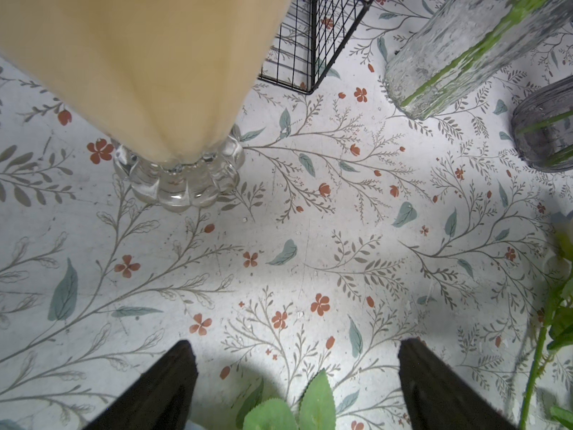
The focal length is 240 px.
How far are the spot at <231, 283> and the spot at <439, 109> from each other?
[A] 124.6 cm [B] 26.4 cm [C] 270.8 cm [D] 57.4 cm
B
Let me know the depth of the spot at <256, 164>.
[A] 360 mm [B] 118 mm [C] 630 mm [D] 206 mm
D
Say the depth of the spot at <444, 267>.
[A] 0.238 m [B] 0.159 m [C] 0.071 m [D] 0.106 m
A
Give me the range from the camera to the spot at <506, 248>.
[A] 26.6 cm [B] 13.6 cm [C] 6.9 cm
A
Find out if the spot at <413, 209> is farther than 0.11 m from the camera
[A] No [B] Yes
B
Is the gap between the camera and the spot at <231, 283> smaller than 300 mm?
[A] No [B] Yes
B
